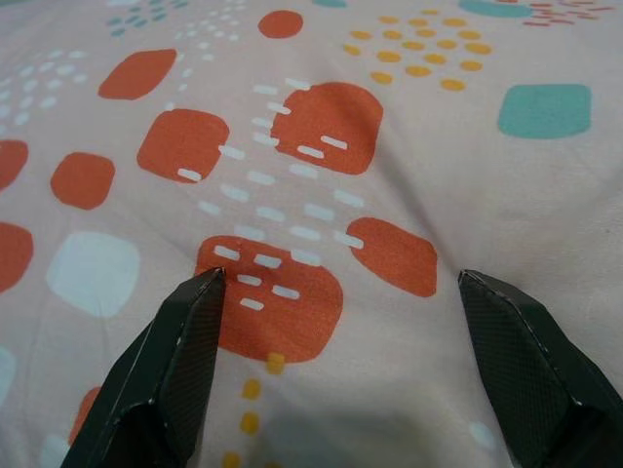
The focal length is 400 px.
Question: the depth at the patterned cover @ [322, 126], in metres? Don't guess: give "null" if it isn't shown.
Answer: 0.124 meters.

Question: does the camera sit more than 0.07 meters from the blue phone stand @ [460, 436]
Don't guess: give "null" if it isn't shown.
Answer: null

